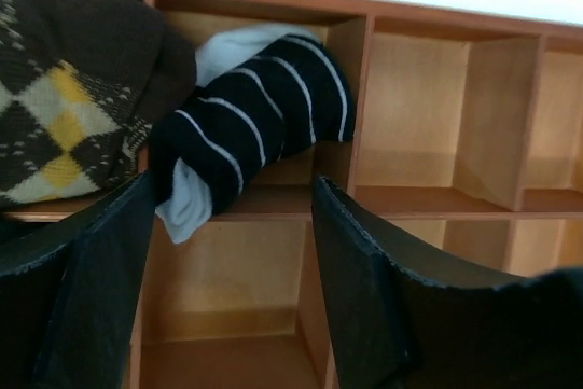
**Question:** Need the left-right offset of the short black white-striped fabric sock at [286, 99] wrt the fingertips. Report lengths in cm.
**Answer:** Right by 1.9 cm.

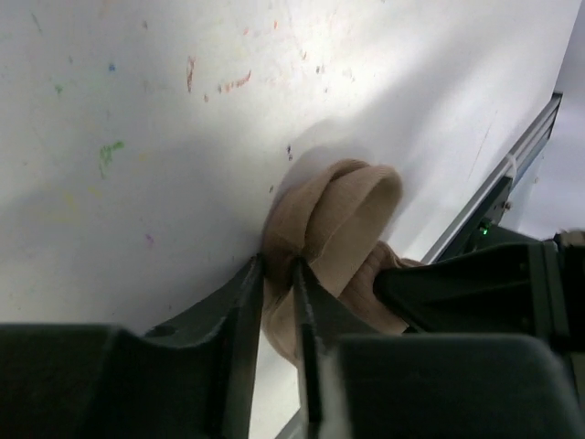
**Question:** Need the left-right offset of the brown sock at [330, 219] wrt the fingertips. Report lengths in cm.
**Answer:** Right by 2.1 cm.

